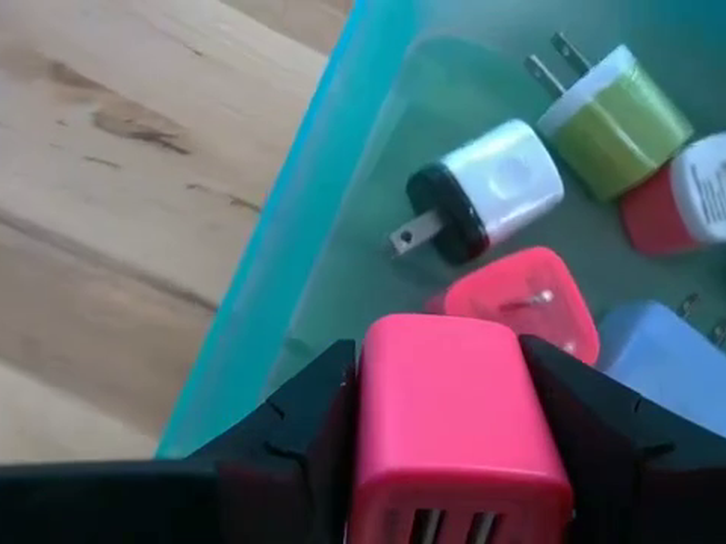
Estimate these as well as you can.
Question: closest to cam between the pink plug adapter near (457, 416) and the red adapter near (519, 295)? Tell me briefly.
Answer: Going with the pink plug adapter.

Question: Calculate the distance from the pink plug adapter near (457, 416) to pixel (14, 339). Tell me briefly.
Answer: Approximately 14.5 cm.

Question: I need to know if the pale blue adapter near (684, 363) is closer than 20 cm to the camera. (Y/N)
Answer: Y.

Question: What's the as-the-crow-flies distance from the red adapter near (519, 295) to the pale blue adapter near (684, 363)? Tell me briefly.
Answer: ~5.7 cm

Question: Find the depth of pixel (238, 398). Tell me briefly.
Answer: About 15.2 cm.

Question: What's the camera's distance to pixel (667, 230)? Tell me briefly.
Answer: The depth is 14.2 cm.

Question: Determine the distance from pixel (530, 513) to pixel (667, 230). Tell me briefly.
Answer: It comes to 11.2 cm.

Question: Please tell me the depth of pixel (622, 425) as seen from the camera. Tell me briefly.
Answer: The camera is 6.4 cm from pixel (622, 425).

